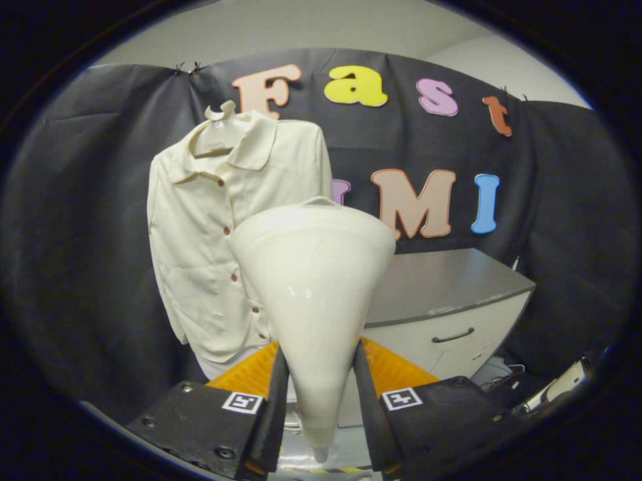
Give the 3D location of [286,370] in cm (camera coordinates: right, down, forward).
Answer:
(-2.1, 8.8, 10.4)

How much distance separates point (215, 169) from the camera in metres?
0.341

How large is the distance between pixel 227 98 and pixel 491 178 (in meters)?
1.121

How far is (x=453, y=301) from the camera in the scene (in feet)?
1.271

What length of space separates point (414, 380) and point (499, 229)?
1.006m

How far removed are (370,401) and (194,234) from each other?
1.379 ft

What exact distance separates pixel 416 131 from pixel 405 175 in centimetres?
20.2

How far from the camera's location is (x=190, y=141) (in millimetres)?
336

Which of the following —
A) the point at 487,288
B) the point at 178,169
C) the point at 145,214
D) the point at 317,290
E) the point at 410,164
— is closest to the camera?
the point at 317,290

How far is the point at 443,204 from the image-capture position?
27.59 inches

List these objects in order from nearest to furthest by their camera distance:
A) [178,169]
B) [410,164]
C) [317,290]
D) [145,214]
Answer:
[317,290] < [178,169] < [145,214] < [410,164]

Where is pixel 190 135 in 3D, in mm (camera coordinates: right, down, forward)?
(-273, -252, 333)

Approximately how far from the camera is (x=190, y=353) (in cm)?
54.8

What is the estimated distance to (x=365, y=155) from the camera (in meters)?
0.658

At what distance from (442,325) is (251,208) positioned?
0.465m

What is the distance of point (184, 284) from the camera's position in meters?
0.394

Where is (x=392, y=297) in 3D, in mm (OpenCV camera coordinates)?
(158, 144, 442)

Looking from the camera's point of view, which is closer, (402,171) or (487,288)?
(487,288)

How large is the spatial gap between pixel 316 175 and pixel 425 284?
38.5 cm

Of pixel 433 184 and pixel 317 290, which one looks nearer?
pixel 317 290

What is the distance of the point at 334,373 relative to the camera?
0.337ft

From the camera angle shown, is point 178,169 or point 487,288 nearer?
point 178,169

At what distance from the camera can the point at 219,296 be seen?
1.320 feet
